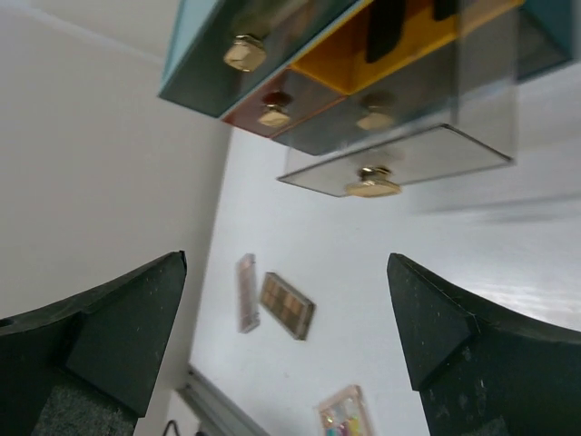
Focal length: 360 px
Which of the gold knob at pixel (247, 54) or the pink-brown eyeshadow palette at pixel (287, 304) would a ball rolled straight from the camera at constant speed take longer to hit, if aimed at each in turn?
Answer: the pink-brown eyeshadow palette
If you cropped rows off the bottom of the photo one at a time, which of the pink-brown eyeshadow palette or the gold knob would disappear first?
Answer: the pink-brown eyeshadow palette
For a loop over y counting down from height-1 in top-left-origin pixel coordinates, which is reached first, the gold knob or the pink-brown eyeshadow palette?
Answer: the pink-brown eyeshadow palette
